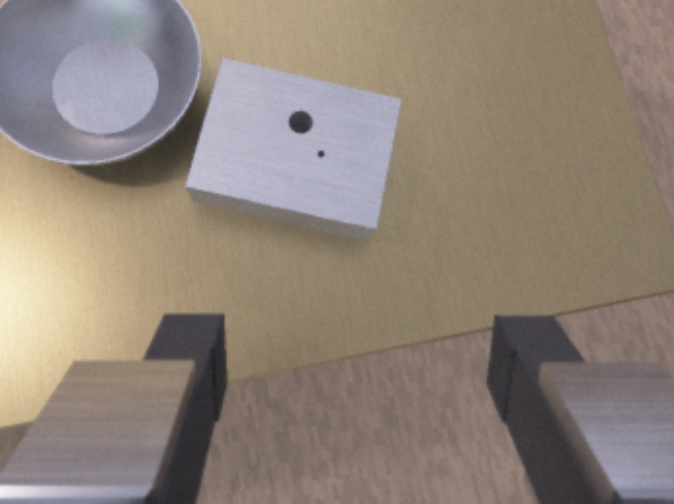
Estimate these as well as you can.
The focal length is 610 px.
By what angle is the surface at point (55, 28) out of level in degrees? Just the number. 37
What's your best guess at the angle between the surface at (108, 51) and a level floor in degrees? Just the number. 0
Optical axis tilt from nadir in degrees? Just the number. 12
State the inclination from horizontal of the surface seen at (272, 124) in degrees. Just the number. 0
